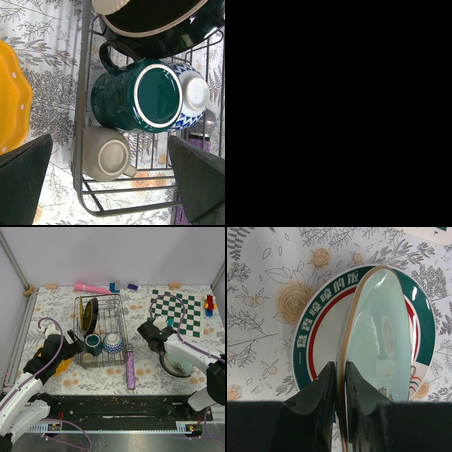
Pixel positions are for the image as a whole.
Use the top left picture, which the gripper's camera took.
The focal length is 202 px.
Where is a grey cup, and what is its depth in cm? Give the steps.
Pixel: (106, 154)
Edges: (106, 128), (106, 181)
Apparent size = 181 - 128 = 53 px
Physical size ≈ 5.9 cm
Distance = focal length × physical size / apparent size = 202 × 5.9 / 53 = 22.5 cm
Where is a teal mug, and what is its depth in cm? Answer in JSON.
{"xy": [131, 96], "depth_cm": 20.2}
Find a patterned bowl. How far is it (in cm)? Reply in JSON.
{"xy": [192, 93], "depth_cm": 28.5}
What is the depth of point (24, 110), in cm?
23.6
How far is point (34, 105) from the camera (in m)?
0.263
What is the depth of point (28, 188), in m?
0.109
